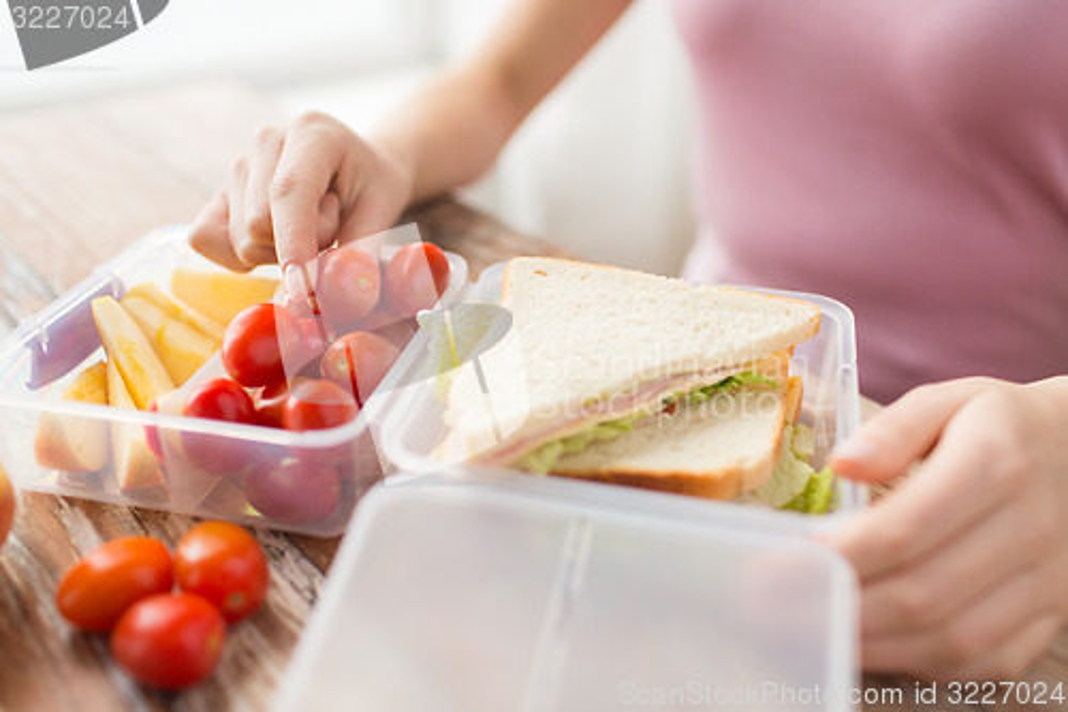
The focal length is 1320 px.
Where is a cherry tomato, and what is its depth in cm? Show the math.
Pixel: (114, 582)
Edge pixels: (60, 612), (165, 550)
Apparent size = sqrt((165 - 60)**2 + (612 - 550)**2) = 122 px
Physical size ~ 3.3 cm
Depth = focal length * physical size / apparent size = 1320 * 3.3 / 122 = 35.7 cm
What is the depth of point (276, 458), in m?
0.383
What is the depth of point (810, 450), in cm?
41.1
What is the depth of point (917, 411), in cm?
35.6
